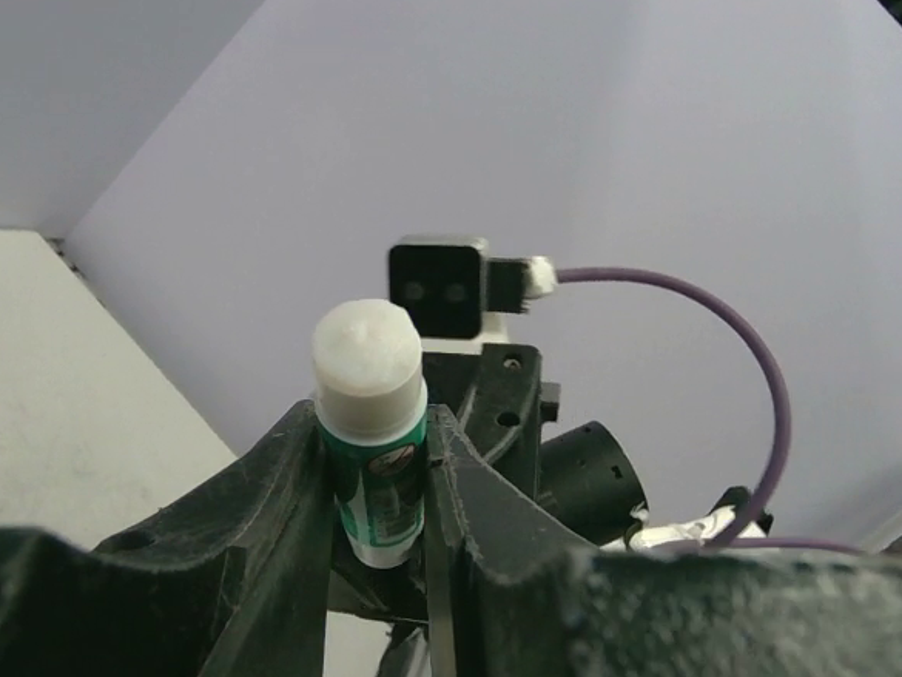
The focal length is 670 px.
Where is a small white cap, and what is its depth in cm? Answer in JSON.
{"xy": [363, 338], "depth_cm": 10.5}
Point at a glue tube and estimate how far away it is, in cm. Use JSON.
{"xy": [372, 395], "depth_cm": 10.6}
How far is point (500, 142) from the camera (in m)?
0.83
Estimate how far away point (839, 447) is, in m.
0.83
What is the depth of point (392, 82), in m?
0.84
